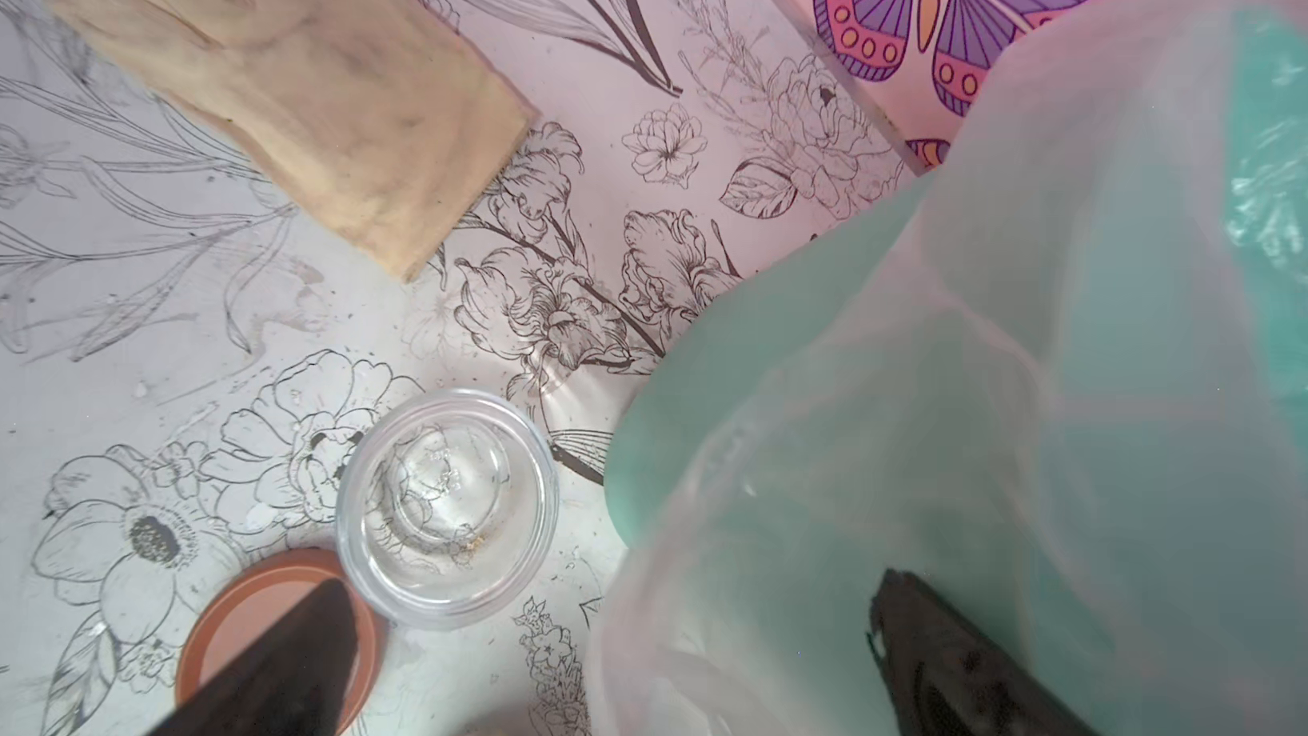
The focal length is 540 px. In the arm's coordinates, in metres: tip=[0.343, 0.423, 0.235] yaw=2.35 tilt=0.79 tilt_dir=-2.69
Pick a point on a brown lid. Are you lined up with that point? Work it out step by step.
Brown lid: pixel (281, 580)
Spot straight below the gripper: (517, 528)
Error right in the image ≈ -0.096 m
Error up in the image ≈ -0.026 m
Image right, in the arm's axes = (cos(yaw), sin(yaw)) = (cos(2.35), sin(2.35)) = (-0.703, 0.711)
Image up, in the arm's axes = (-sin(yaw), cos(yaw)) = (-0.711, -0.703)
Move = error right * image right + error up * image up = -0.096 * (-0.703, 0.711) + (-0.026) * (-0.711, -0.703) = (0.086, -0.050) m
Target = tip + move = (0.343, 0.423) + (0.086, -0.050) = (0.429, 0.373) m
Length of the move = sqrt(0.086^2 + (-0.050)^2) = 0.099 m
Lined up (within 0.02 m)? 0.099 >= 0.02, so no
